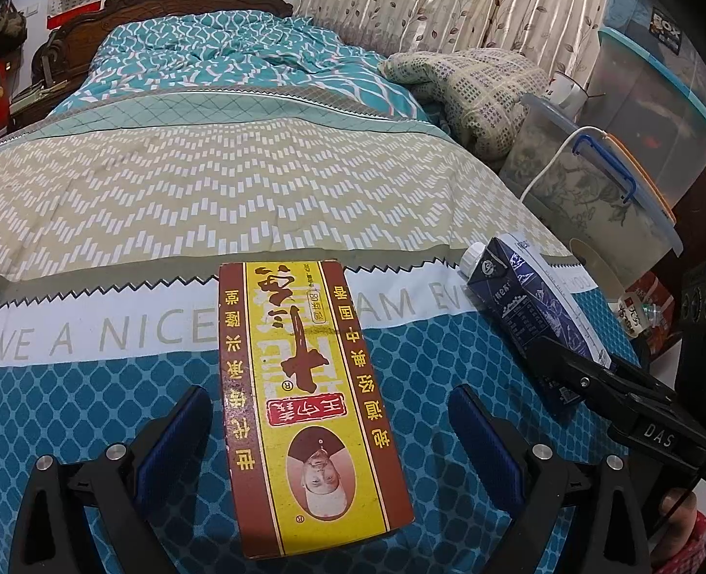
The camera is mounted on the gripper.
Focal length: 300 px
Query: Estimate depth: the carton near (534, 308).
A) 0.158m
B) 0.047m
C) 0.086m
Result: A) 0.158m
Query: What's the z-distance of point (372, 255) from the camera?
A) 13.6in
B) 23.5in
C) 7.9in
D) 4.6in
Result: C) 7.9in
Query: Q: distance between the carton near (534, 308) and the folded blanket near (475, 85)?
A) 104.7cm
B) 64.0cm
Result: B) 64.0cm
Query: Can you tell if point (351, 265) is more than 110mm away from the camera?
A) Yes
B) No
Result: A) Yes
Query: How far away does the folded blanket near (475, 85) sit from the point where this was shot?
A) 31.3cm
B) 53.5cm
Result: B) 53.5cm
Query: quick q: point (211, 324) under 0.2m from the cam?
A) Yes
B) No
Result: A) Yes
